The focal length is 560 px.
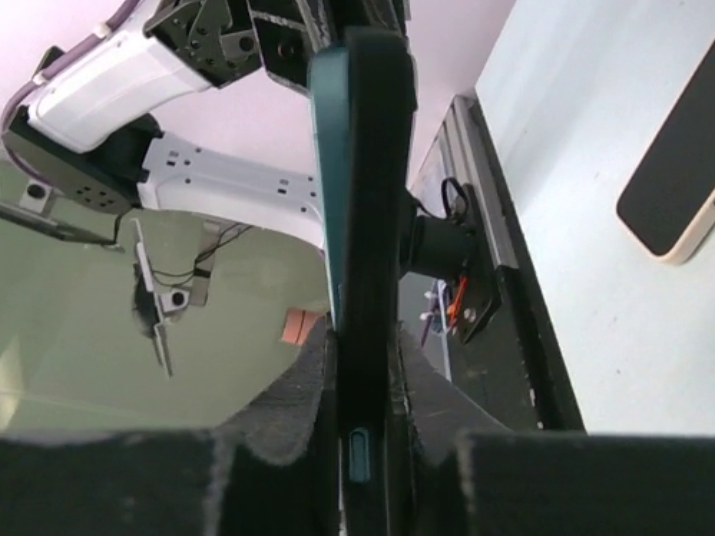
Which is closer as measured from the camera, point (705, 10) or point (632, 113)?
point (705, 10)

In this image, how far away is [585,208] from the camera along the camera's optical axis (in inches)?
16.55

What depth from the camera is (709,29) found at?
33.4 centimetres

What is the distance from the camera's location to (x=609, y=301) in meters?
0.365

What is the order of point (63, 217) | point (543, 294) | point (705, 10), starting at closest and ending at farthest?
point (705, 10), point (543, 294), point (63, 217)

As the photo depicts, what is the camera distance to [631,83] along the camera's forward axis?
40.1cm

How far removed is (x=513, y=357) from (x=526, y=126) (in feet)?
0.788

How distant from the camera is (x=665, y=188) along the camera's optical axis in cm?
32.2

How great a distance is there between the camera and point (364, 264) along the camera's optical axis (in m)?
0.106

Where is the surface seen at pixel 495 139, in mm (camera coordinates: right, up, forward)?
(157, 146, 634)

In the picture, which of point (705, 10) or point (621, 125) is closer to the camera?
point (705, 10)

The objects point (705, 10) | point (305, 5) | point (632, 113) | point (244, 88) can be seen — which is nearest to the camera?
point (305, 5)

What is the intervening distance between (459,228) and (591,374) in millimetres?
257

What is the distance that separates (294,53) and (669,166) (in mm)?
235

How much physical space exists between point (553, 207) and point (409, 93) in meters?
0.404

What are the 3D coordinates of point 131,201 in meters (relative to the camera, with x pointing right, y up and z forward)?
(-0.205, 0.060, 0.509)

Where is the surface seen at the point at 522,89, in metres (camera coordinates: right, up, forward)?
(0.177, 0.192, 0.594)

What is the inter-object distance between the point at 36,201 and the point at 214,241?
276 mm

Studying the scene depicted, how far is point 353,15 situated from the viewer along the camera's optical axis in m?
0.173

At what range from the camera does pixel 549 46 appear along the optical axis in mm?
552

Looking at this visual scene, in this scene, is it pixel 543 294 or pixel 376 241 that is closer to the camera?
pixel 376 241

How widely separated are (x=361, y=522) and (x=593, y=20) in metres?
0.494

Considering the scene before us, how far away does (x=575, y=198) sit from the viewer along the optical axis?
1.436 ft
